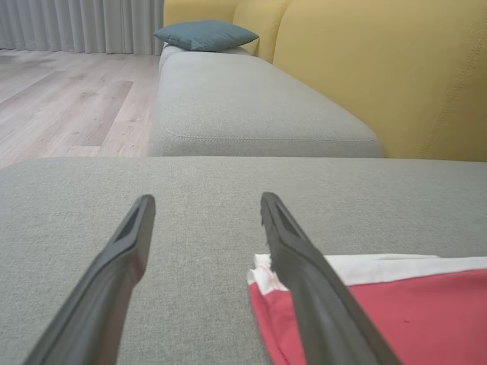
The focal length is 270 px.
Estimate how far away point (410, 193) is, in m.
0.351
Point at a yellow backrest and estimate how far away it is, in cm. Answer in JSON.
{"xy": [436, 58], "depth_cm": 55.9}
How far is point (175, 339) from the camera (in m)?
0.185
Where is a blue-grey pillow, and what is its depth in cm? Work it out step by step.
Position in the image: (209, 36)
Edge pixels: (155, 36), (258, 36)
Apparent size = 258 - 155 = 103 px
Actual size ≈ 63.9 cm
Depth = focal length × actual size / apparent size = 270 × 63.9 / 103 = 167.5 cm
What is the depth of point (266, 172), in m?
0.385
